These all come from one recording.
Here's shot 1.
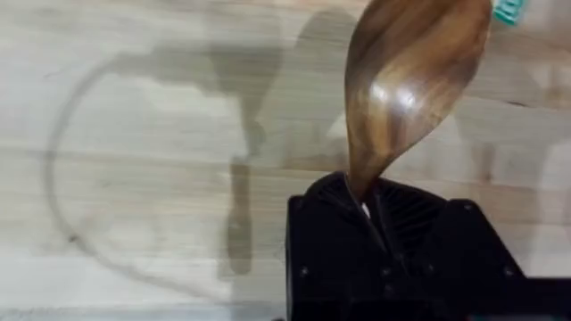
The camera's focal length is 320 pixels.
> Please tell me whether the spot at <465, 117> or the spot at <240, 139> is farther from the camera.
The spot at <465, 117>.
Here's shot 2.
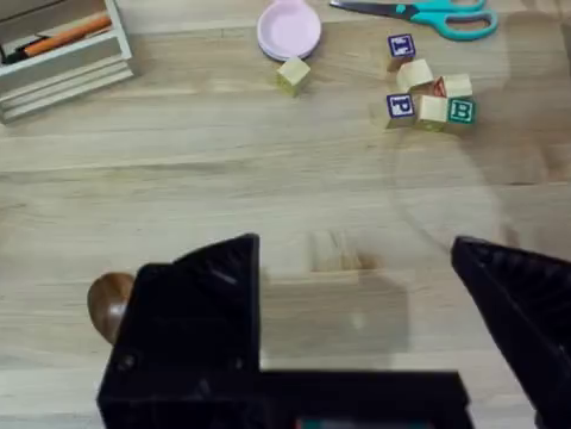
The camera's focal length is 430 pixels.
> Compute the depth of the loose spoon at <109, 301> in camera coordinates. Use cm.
About 46.0 cm.
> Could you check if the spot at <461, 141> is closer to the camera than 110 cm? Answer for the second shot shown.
Yes.
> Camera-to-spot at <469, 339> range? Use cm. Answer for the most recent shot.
About 47.8 cm.
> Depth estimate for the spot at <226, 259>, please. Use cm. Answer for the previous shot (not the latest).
About 31.3 cm.
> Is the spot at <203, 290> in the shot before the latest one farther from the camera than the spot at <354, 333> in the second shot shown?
No.
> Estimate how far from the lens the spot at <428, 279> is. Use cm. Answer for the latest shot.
About 49.3 cm.
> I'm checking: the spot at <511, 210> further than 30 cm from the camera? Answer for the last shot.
Yes.
